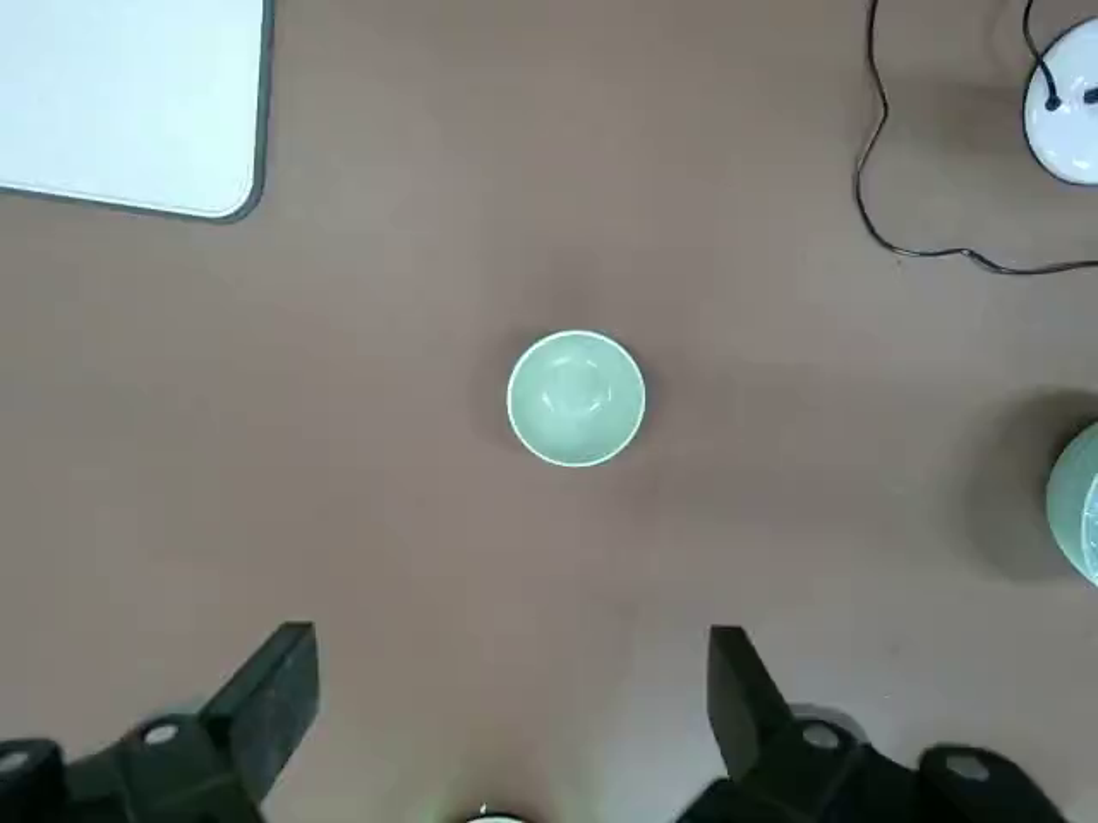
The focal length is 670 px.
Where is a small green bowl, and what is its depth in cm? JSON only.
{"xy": [577, 384], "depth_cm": 61.5}
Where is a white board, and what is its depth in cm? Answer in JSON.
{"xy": [134, 98], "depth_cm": 56.7}
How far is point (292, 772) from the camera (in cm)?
70.7
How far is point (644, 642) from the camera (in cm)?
68.4
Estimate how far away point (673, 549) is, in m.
0.665
